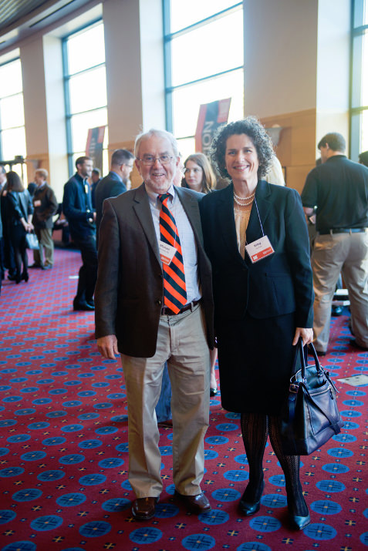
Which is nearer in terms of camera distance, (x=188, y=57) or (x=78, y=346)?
(x=78, y=346)

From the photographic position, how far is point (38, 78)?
14.1 meters

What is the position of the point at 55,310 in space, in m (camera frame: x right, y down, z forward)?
(-1.60, 0.43, 6.36)

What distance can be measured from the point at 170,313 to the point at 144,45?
9603 millimetres

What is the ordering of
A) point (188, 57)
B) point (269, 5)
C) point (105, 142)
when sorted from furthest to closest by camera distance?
point (105, 142)
point (188, 57)
point (269, 5)

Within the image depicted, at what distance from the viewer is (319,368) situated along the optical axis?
1990 mm

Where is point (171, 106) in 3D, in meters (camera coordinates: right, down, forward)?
(-0.26, -3.54, 10.70)

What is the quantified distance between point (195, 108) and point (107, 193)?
6.07 meters

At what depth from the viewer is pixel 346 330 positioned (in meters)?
5.06

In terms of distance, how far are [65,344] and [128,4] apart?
327 inches

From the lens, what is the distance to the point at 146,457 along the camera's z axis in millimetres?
2072

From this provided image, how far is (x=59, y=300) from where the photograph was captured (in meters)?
6.92

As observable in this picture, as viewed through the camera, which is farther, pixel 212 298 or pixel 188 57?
pixel 188 57

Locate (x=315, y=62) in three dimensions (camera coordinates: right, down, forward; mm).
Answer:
(1733, -2813, 6758)

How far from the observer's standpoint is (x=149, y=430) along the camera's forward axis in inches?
81.7

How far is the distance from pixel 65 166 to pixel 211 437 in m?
12.7

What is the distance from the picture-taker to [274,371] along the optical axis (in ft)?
6.59

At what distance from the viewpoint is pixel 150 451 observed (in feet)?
6.83

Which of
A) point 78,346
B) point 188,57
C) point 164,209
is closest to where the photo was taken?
point 164,209

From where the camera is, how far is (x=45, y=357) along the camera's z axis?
4.47 meters

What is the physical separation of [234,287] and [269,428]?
61cm

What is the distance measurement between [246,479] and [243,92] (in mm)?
7131

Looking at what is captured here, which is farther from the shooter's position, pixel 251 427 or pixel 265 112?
pixel 265 112
